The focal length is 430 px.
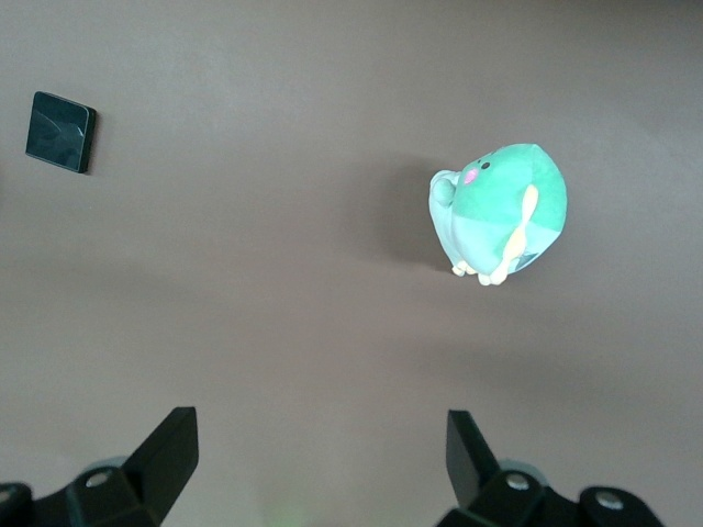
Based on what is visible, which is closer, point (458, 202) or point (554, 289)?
point (458, 202)

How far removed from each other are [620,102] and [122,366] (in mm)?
757

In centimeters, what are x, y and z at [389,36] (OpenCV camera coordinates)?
(4.2, -27.4, 50.6)

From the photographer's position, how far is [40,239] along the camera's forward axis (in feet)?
1.913

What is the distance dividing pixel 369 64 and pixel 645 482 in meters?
0.705

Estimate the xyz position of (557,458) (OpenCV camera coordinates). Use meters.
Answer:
(0.298, 0.284, 0.618)

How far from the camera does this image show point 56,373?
2.066ft

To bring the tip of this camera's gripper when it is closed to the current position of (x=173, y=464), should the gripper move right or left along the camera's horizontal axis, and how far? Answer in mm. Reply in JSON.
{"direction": "left", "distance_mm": 45}

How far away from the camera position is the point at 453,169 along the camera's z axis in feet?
1.764

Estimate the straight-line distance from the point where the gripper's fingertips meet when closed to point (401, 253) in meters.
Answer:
0.415

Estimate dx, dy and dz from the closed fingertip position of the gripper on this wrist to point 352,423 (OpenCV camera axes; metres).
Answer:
(0.007, 0.173, 0.460)

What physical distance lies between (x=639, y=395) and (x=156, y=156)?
2.415ft

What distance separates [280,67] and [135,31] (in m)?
0.184

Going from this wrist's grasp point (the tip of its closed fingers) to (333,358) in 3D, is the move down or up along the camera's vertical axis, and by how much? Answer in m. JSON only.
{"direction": "down", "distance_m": 0.072}

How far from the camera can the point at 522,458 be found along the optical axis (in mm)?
621

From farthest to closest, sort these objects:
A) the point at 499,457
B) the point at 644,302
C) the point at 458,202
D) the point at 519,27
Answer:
the point at 499,457, the point at 644,302, the point at 519,27, the point at 458,202

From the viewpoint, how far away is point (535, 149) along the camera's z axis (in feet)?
1.244

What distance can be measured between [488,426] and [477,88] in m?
0.462

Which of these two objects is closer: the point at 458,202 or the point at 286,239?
the point at 458,202

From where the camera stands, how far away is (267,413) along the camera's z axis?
62.7cm

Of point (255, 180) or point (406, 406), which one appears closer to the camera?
point (255, 180)

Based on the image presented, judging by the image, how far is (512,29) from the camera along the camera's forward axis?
0.498 m

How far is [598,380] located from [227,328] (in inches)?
20.65

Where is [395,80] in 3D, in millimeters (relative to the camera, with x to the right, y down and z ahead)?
(51, -226, 517)

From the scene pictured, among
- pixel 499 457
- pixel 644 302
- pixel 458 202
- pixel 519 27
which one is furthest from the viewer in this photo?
pixel 499 457

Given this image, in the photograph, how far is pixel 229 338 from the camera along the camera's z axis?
0.603 m

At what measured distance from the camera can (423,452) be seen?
2.065 feet
